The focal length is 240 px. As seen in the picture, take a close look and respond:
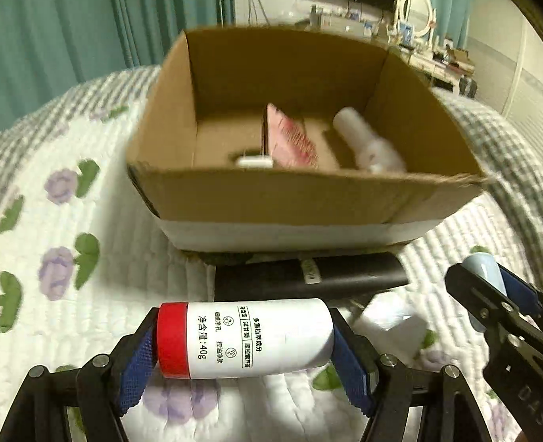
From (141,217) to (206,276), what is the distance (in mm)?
76

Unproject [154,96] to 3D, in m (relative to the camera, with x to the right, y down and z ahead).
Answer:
(-0.060, -0.069, 0.109)

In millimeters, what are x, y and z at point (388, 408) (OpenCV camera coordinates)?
(37, 53, 50)

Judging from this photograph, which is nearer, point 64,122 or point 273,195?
point 273,195

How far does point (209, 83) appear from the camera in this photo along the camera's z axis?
22.7 cm

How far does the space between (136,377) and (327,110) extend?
12.27 inches

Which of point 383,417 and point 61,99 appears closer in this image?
point 383,417

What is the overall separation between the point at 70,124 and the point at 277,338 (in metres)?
0.37

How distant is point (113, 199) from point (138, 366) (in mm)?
165

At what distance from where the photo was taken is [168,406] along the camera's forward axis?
0.10 meters

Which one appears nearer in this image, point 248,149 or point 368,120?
point 248,149

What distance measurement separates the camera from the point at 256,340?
0.09 metres

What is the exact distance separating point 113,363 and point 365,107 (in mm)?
338

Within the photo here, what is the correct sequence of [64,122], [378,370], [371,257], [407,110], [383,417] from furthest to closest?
[64,122]
[407,110]
[371,257]
[378,370]
[383,417]

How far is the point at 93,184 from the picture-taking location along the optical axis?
0.19 m

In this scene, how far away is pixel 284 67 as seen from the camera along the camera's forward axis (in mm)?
223

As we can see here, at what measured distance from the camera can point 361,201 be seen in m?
0.12

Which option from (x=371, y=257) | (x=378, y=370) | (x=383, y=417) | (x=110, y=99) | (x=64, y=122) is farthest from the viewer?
(x=110, y=99)

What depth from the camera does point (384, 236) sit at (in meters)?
0.17

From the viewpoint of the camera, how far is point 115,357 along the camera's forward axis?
6.2cm

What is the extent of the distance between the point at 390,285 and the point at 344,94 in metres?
0.22

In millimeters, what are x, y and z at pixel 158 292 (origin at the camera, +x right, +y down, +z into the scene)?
(-78, 49, 150)

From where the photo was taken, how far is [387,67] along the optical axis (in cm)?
21.8
